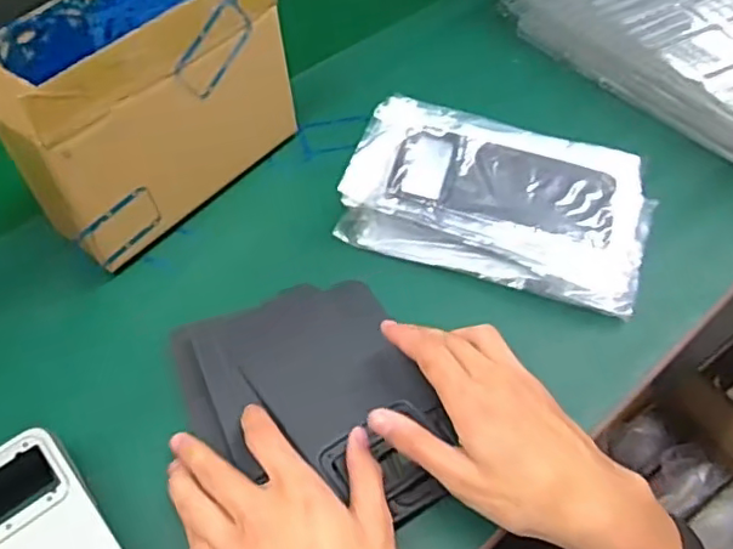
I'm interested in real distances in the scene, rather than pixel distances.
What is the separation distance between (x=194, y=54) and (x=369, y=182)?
14.4cm

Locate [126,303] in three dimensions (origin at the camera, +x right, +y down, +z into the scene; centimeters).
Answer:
(-16.8, 2.0, 48.6)

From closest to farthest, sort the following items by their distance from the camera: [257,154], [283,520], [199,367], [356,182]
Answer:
[283,520], [199,367], [356,182], [257,154]

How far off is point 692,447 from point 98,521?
0.979m

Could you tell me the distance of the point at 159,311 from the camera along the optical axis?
480 millimetres

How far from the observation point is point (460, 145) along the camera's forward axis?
50.9cm

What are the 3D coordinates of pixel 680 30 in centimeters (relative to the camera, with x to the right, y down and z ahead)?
(24.9, -19.3, 55.1)

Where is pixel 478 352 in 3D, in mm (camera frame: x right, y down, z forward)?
(65, 45, 402)

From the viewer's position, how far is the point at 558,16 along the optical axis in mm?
619

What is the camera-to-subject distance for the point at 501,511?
357mm

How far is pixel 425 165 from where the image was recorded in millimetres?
498

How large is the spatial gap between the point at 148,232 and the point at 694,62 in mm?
422

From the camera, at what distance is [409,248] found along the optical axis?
19.51 inches

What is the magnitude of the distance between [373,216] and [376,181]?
26mm

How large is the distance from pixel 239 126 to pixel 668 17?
1.180 feet

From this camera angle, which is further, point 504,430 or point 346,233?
point 346,233

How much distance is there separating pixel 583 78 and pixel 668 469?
2.211ft

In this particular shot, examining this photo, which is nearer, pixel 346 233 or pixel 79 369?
pixel 79 369

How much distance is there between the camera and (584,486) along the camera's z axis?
34.5 centimetres

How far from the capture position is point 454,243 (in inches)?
19.01

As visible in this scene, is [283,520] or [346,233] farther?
[346,233]

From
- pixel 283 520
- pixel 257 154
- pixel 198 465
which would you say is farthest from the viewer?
pixel 257 154

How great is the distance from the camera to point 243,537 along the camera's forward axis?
1.113 ft
